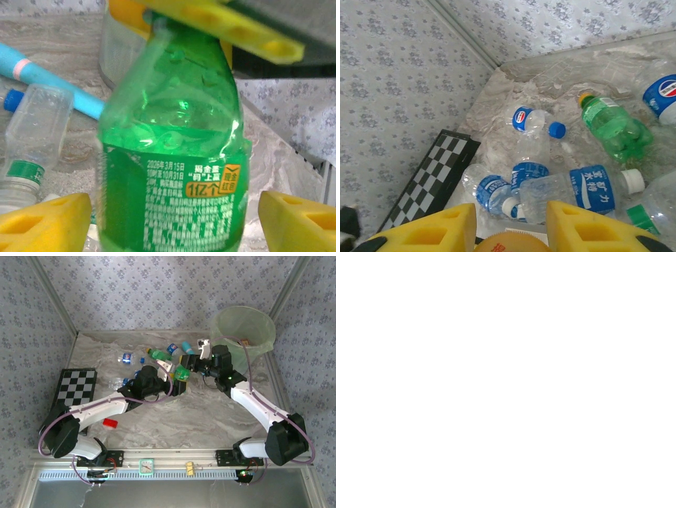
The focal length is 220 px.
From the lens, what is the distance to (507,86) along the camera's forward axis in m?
0.697

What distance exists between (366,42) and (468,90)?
336 mm

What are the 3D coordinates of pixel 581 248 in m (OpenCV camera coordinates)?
(0.019, 0.032, 0.057)

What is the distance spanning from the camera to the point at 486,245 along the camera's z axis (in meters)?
0.070

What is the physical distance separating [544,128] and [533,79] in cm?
23.8

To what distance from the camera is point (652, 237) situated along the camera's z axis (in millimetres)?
62

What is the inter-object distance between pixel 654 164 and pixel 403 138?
0.654 metres

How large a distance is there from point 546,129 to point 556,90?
0.147m

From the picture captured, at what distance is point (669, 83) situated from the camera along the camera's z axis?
0.292 m

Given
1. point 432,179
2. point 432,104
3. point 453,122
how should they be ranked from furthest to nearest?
point 453,122 > point 432,104 > point 432,179

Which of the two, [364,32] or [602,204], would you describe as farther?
[364,32]

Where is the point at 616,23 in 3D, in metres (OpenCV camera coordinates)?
(0.235, -0.221, 0.476)

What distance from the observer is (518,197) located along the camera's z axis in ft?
1.195

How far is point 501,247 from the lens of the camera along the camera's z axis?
2.70 inches

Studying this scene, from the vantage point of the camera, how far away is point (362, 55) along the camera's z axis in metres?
0.604

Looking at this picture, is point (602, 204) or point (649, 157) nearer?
point (602, 204)

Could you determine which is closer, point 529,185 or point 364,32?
point 529,185

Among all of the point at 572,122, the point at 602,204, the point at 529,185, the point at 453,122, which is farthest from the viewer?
the point at 453,122

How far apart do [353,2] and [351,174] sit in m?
0.459

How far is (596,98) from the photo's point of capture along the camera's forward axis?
36.4 cm

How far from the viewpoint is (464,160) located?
0.582 meters

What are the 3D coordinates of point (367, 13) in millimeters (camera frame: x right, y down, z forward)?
(-379, -306, 604)

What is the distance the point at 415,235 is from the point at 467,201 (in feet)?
1.546
